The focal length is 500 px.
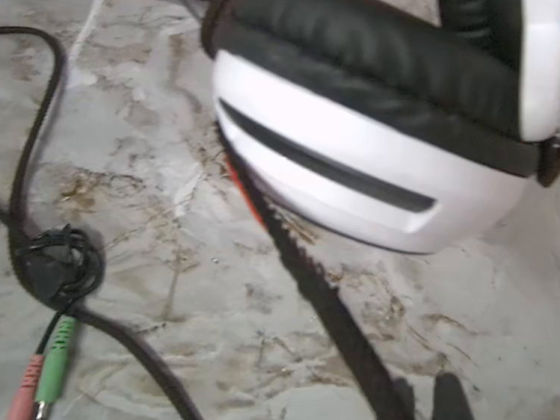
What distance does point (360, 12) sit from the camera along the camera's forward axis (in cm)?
11.0

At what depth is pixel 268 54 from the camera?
12.2 centimetres

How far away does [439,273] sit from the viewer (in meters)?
0.300

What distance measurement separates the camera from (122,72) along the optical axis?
37.3 cm

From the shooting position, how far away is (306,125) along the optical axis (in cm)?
12.1

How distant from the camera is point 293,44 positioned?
0.119 metres

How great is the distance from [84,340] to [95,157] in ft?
0.331

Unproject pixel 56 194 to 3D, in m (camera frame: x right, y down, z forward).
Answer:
(-0.120, -0.013, 0.337)

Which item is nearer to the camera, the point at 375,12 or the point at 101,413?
the point at 375,12

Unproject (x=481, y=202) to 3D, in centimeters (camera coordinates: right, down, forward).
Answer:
(5.1, -0.1, 12.2)

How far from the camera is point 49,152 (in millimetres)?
349

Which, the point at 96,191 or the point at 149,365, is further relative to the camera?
the point at 96,191

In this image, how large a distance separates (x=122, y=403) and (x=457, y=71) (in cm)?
23.8

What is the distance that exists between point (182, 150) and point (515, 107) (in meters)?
0.261

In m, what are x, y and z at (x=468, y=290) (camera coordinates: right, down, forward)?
(0.112, 0.046, 0.294)

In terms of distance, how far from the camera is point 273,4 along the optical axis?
12.0cm

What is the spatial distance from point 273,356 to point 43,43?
0.254m

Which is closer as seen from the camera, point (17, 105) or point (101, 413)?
point (101, 413)

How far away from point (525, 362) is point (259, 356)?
14.5 centimetres

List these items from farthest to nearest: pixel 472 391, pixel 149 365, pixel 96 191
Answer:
pixel 96 191 > pixel 149 365 > pixel 472 391

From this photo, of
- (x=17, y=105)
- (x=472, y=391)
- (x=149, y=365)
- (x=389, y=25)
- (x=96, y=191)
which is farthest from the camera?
(x=17, y=105)

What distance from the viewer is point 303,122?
0.121 metres
